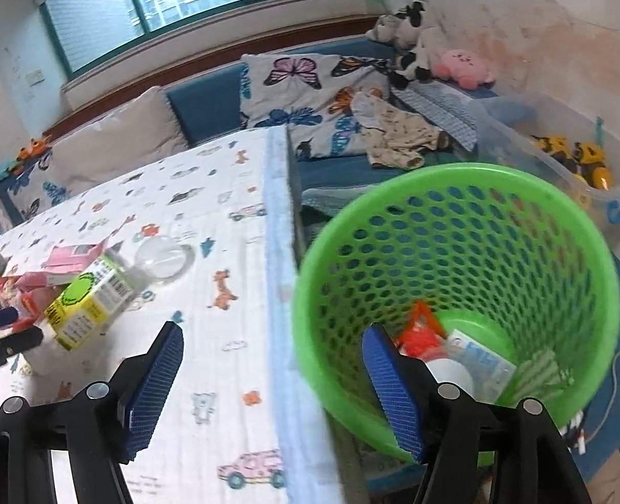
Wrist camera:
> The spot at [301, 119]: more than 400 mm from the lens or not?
Yes
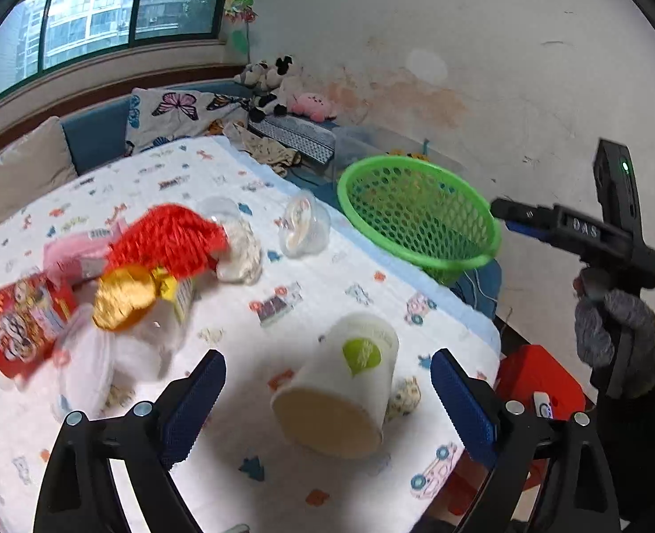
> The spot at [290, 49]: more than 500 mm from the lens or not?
Yes
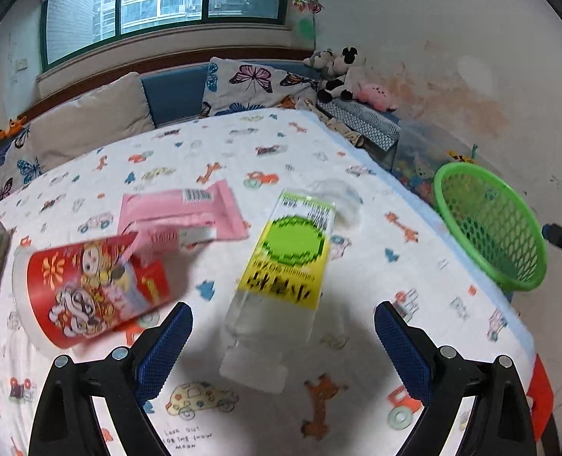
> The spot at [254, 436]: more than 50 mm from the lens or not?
Yes
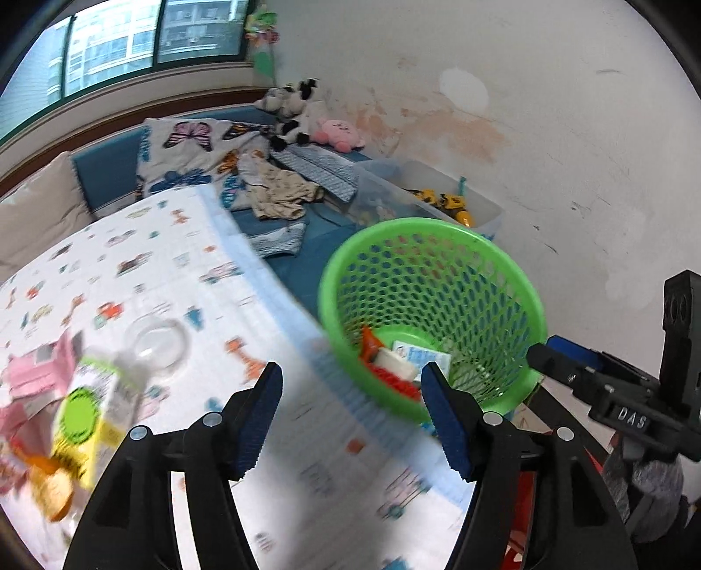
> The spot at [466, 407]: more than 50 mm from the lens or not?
Yes
